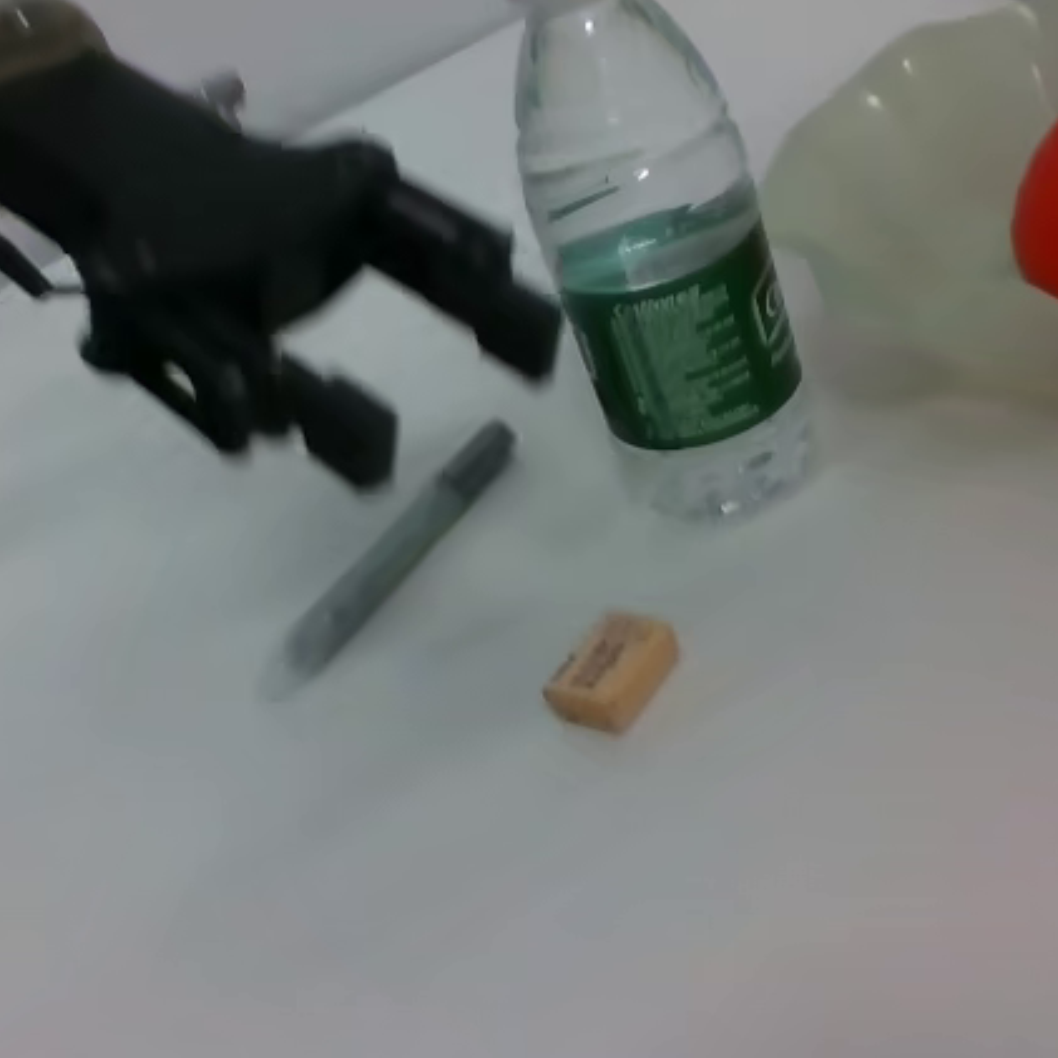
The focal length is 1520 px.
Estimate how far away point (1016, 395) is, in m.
0.447
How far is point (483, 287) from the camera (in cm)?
36.1
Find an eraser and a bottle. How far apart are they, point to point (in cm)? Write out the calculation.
Eraser: pixel (611, 672), depth ≈ 39.7 cm
Bottle: pixel (652, 280), depth ≈ 40.7 cm
Difference across the image ≈ 10.4 cm
Depth difference = 40.7 - 39.7 = 1.0 cm
Distance = √(difference across the image² + depth difference²) = √(10.4² + 1.0²) = 10.4 cm
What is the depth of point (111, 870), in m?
0.424
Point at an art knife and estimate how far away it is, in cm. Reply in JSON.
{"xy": [393, 559], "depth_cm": 48.2}
